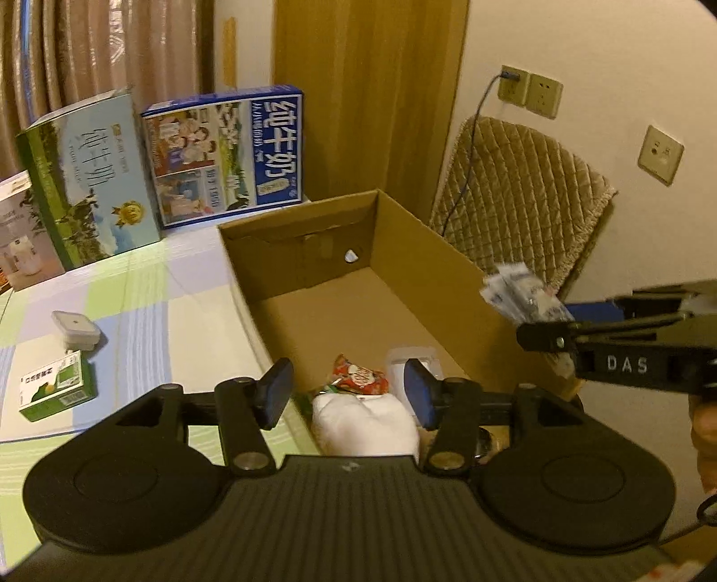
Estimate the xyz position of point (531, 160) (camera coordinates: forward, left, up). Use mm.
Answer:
(602, -384, 264)

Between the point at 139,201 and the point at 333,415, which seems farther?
the point at 139,201

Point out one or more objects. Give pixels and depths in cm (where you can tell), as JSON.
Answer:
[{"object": "small green carton", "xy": [56, 394]}, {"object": "worktop", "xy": [179, 322], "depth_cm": 39.7}]

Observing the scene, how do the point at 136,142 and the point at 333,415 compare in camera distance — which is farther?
the point at 136,142

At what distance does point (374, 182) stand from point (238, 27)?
0.584 meters

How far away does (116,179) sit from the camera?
41.1cm

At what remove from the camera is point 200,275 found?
1.527 feet

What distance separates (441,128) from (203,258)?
70.2 centimetres

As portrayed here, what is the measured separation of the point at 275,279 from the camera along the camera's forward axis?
423 millimetres

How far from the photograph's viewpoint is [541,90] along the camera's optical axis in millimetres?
553

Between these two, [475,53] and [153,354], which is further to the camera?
[475,53]

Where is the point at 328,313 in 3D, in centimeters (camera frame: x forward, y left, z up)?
(42.9, 2.8, -3.8)

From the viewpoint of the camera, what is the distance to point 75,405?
0.911 ft

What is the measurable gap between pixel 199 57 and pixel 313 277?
1.177 meters

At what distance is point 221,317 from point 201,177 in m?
0.270

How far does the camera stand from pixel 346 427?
0.237 metres

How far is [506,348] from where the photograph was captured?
0.987ft

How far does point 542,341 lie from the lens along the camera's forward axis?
17.5 centimetres
